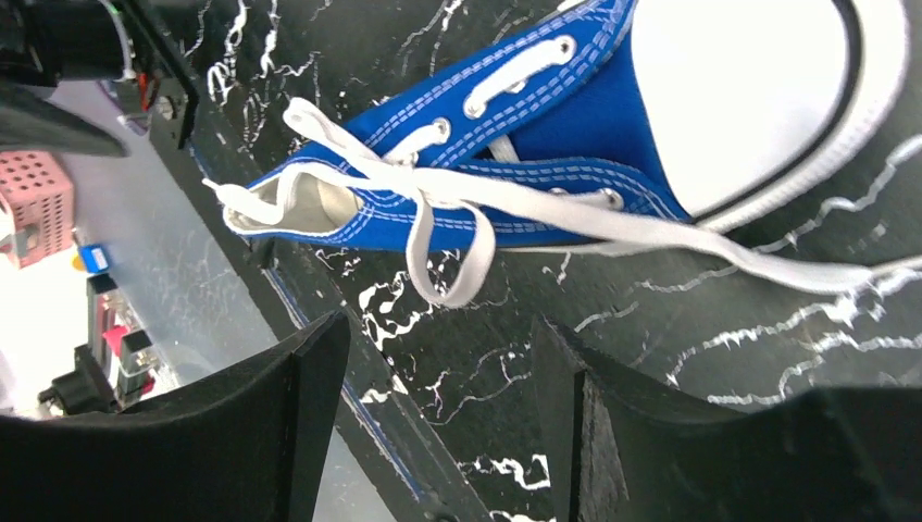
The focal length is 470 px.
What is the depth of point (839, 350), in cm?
16.2
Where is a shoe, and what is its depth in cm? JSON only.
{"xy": [655, 116], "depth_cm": 13.4}
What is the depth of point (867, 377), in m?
0.160
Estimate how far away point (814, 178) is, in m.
0.123
